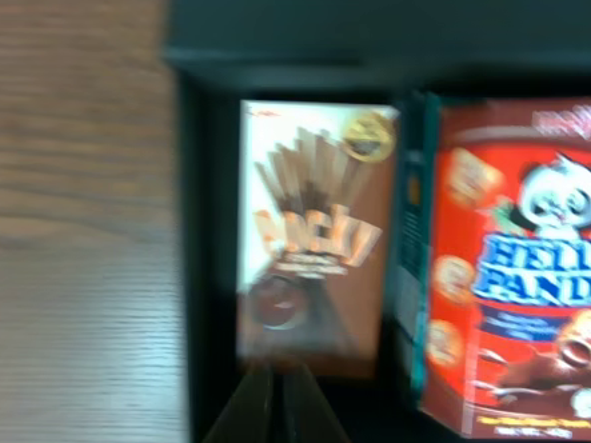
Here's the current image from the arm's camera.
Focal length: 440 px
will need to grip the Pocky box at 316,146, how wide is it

Roughly 78 mm.

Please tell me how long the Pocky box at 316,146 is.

Roughly 139 mm.

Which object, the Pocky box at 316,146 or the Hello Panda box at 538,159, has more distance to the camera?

The Pocky box.

